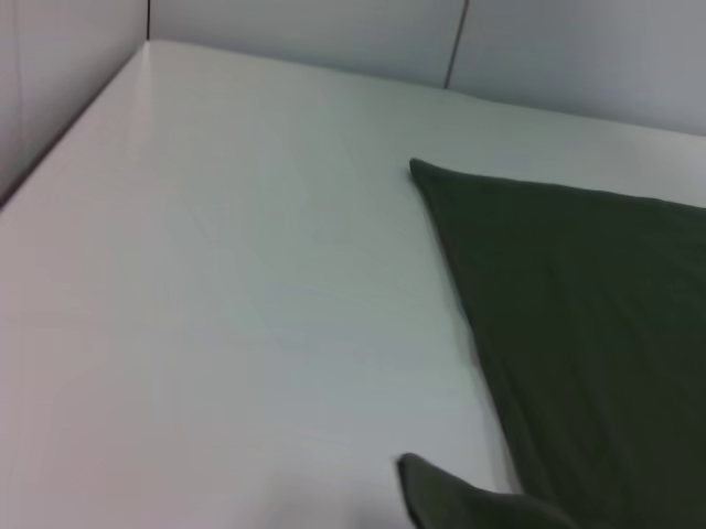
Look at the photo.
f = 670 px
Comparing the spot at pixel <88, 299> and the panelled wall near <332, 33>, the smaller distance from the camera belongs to the spot at pixel <88, 299>.
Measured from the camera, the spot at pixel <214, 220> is 0.457 m away.
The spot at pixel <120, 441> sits 0.278 m from the camera.
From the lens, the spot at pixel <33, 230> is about 0.406 m away.
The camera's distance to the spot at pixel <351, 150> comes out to 0.622 m.
